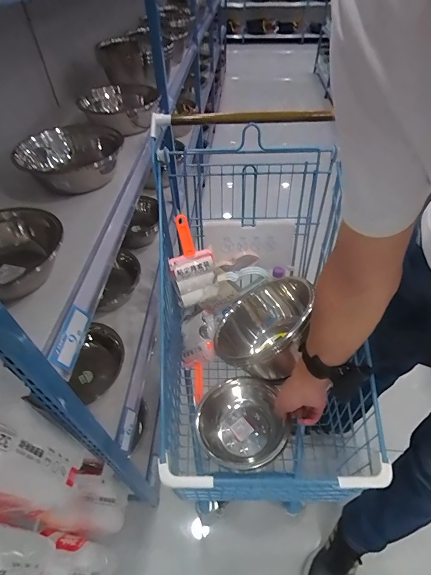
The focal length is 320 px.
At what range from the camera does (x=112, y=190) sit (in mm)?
736

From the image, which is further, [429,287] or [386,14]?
[429,287]

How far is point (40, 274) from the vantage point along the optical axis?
47.7 cm

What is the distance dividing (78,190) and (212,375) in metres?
0.556

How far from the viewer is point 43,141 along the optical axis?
741 millimetres

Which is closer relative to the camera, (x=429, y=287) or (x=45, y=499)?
(x=45, y=499)

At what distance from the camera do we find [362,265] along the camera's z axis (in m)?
0.393

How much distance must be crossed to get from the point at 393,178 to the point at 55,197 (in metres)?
0.695

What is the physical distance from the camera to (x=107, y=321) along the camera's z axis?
93.8 centimetres

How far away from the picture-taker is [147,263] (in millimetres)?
1115

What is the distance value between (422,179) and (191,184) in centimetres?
60.7

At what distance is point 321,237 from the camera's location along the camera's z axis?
2.964 feet

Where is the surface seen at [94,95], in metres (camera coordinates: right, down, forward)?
(-0.336, -0.531, 0.889)

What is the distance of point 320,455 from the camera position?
2.318ft

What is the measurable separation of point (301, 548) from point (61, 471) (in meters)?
0.808

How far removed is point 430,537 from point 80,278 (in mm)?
1201

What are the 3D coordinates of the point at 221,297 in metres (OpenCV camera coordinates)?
(0.017, 0.028, 0.894)

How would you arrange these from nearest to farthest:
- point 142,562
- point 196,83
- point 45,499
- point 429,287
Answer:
point 45,499, point 429,287, point 142,562, point 196,83

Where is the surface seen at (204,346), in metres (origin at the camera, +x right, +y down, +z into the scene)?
(-0.028, 0.151, 0.819)

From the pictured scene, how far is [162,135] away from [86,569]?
1.040 metres

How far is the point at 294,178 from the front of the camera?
2.666ft

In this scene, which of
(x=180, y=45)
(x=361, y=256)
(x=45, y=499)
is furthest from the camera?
(x=180, y=45)

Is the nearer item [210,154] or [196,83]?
[210,154]
